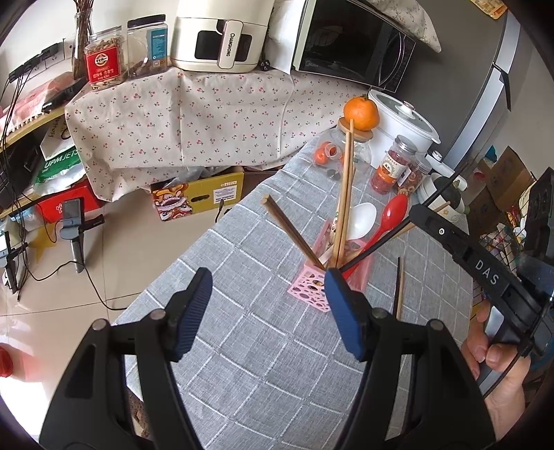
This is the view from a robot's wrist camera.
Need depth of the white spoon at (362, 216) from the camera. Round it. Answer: Roughly 9 in from the viewpoint.
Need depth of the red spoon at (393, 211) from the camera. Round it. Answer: Roughly 8 in from the viewpoint.
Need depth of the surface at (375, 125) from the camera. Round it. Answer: Roughly 14 in from the viewpoint.
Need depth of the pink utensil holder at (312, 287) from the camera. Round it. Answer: Roughly 10 in from the viewpoint.
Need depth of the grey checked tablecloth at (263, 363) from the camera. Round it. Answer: Roughly 9 in from the viewpoint.
